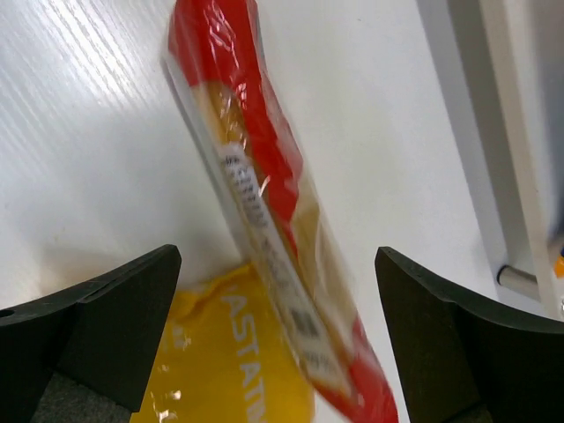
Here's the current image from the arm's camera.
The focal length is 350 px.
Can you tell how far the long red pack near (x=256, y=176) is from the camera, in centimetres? 16.4 centimetres
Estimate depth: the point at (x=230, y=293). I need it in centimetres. 21.9 centimetres
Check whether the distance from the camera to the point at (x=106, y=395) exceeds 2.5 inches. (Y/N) Y
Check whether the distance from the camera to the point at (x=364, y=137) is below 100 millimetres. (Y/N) N
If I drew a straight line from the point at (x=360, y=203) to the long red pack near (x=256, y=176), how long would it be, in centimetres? 14.1 centimetres
